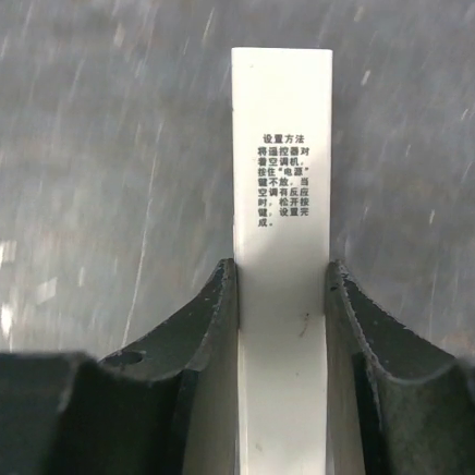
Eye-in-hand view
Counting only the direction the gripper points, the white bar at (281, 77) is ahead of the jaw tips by 3.3 centimetres.
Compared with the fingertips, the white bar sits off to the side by 0.1 centimetres to the left.
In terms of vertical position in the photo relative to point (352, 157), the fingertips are further down.
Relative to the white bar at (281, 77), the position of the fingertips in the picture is lower.
